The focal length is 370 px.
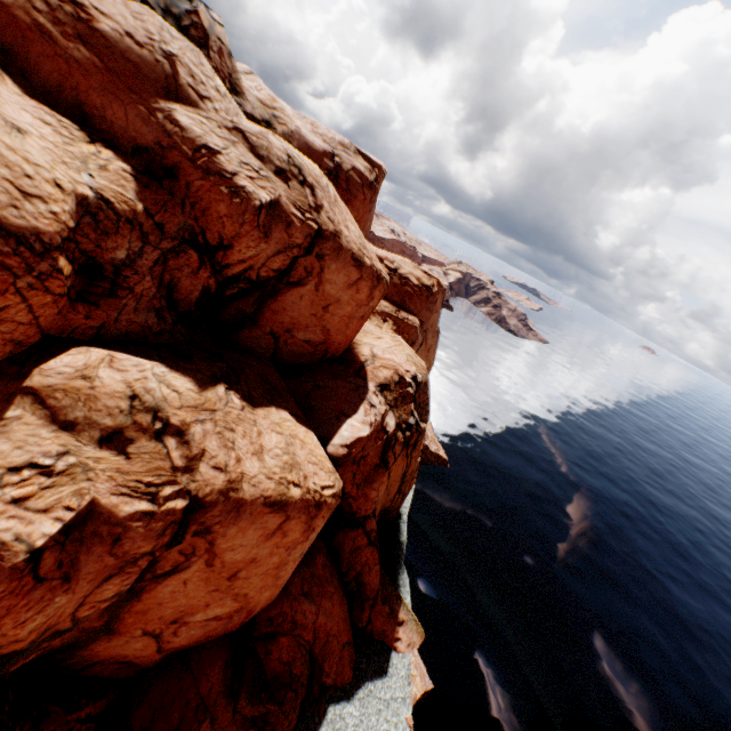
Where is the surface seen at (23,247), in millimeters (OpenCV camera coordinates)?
(-10105, -3492, 10797)

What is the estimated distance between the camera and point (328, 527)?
1015 inches

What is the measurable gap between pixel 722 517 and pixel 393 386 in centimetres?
8952

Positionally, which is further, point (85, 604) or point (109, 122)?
point (109, 122)

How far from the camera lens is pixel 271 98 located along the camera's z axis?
25.0 metres

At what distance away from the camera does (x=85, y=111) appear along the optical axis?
15086 mm

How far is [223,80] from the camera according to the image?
20734 mm

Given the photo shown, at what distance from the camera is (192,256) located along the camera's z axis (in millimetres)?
17625

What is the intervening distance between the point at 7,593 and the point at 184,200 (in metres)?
15.5

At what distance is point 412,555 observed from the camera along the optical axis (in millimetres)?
34531

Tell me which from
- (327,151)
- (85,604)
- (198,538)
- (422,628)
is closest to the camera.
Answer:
(85,604)

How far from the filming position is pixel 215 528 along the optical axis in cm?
1452

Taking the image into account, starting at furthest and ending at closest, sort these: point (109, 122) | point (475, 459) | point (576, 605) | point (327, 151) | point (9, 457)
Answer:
point (475, 459), point (576, 605), point (327, 151), point (109, 122), point (9, 457)

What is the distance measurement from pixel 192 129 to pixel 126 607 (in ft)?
67.7

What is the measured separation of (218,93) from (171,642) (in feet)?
89.0

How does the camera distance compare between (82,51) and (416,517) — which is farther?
(416,517)

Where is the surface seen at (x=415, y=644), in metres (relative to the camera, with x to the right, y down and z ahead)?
(3.76, 21.15, 27.69)

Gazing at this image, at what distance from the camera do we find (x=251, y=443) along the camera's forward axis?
1639 centimetres

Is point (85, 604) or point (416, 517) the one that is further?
point (416, 517)

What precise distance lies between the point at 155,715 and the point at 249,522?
10.1 meters

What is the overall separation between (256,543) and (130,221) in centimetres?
1467

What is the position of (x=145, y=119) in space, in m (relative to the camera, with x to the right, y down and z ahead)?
(-9.62, -10.77, 16.00)

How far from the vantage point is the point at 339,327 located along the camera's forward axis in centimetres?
2641
